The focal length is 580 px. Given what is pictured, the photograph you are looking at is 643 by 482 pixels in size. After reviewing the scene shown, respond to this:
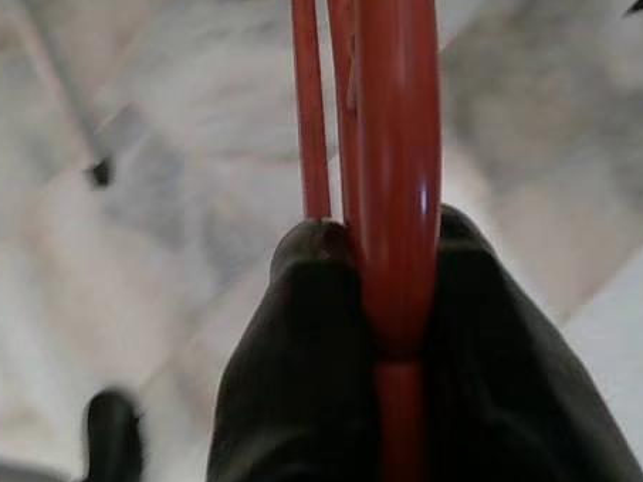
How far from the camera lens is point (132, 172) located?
708 mm

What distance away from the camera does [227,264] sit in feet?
2.231

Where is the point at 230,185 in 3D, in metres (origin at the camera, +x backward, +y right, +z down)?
(-0.694, -0.111, -0.068)

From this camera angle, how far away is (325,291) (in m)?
0.065

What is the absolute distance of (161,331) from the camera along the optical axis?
0.673 meters

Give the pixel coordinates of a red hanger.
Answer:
[391, 111]

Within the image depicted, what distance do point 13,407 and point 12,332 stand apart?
0.091m

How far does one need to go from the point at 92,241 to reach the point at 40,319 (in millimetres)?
116

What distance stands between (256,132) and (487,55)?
0.974 ft

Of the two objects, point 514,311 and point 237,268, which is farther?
point 237,268

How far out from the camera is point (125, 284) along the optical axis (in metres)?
0.685

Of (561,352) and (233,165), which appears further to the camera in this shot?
(233,165)

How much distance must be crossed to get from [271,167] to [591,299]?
15.38 inches

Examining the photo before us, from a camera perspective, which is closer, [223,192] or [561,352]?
[561,352]

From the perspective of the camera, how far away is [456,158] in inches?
27.31

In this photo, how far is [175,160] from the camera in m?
0.705

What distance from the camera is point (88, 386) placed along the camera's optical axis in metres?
0.670

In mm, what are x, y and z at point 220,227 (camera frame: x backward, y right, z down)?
(-687, -122, -16)
